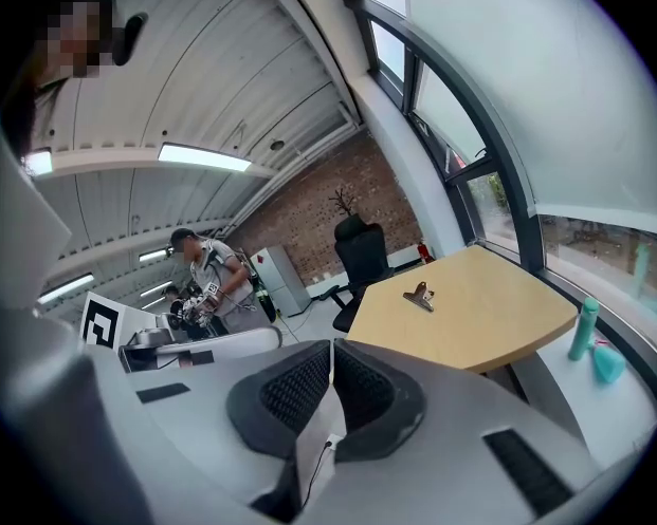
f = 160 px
(1) Does the spot at <225, 133> or the spot at <313, 208> sit farther from the camera?
Solution: spot at <313, 208>
(2) Is the spot at <401, 307> more distant from the camera than 1 m?
Solution: no
(3) Which one's further back, the spot at <315, 146> or the spot at <449, 141>?
Solution: spot at <315, 146>
(4) Can you tell how far the spot at <404, 275> is from the camera? Use m. Just the number.
Solution: 0.77
